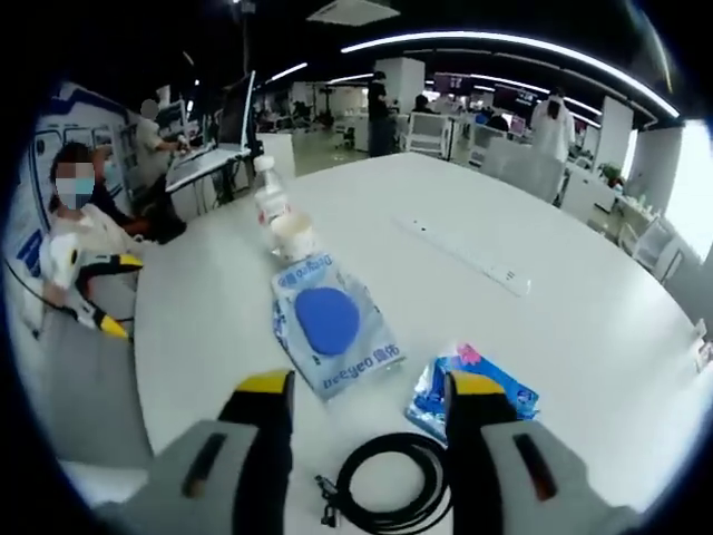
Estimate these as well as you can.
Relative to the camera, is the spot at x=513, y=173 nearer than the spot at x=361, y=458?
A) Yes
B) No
B) No
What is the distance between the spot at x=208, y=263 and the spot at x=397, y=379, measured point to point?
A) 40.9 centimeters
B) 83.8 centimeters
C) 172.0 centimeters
A) 40.9 centimeters
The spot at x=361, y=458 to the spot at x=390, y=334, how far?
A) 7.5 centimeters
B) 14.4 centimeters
B) 14.4 centimeters
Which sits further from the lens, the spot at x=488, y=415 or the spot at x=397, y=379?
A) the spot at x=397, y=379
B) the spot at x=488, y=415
A) the spot at x=397, y=379
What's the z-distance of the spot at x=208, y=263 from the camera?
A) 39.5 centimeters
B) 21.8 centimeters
A) 39.5 centimeters
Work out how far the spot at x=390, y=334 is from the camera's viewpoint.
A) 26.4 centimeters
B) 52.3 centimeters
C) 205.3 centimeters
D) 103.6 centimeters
A) 26.4 centimeters
